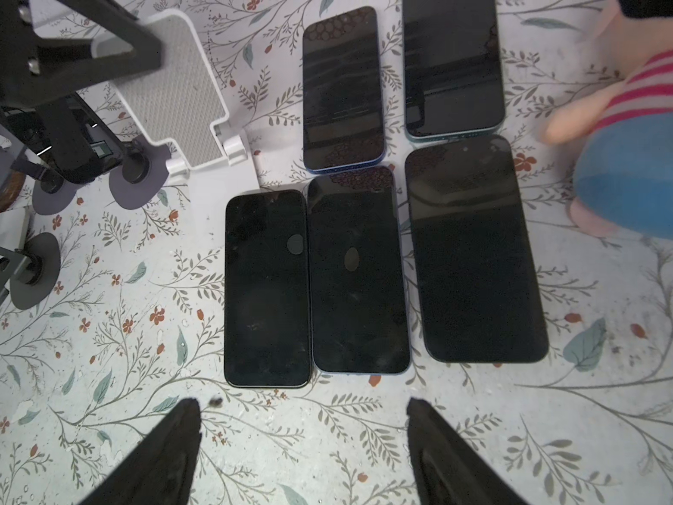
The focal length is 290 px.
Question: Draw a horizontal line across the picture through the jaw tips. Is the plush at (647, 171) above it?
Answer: Yes.

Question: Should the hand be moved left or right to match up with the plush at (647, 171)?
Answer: Measured against the claw, the plush at (647, 171) lies right.

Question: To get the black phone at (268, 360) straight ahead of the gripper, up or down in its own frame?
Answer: In the tool frame, the vertical direction toward the black phone at (268, 360) is down.

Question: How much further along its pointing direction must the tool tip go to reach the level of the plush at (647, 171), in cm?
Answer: To be level with the plush at (647, 171), the gripper must still advance 7.7 centimetres.

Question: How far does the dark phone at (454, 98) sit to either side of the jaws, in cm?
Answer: The side-to-side move that centers the gripper on the dark phone at (454, 98) is 12.1 centimetres right.

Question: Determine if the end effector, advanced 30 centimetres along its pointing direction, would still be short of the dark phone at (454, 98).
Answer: no

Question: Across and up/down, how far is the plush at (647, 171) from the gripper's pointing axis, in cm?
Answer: The sideways and vertical offset from the gripper's axis to the plush at (647, 171) is 16.7 centimetres right and 5.7 centimetres up.

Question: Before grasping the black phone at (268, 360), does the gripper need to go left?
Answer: yes

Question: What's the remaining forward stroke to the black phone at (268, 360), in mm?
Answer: The gripper's remaining advance to be level with the black phone at (268, 360) is 105 millimetres.

